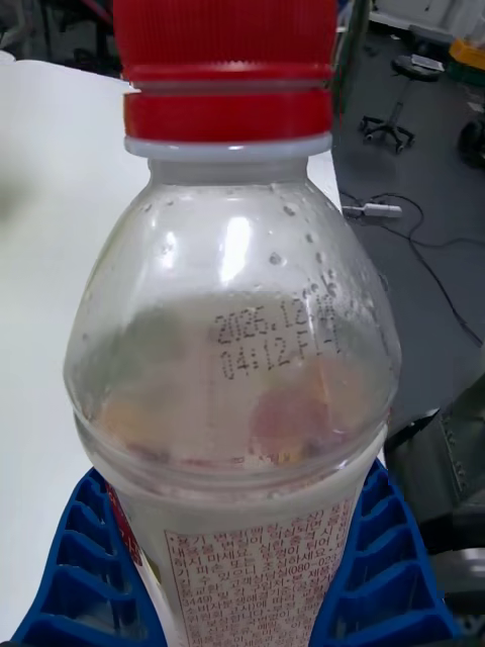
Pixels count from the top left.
> Estimate the camera's range to the spot at column 49, row 263.
A: 42.6 cm B: 89.6 cm
A: 42.6 cm
> am i right that the spot at column 452, row 125 is further from camera than the spot at column 442, row 34
A: Yes B: No
B: No
> Need to know the nearer one: the spot at column 66, row 100 or the spot at column 455, row 442.
A: the spot at column 455, row 442 B: the spot at column 66, row 100
A: the spot at column 455, row 442
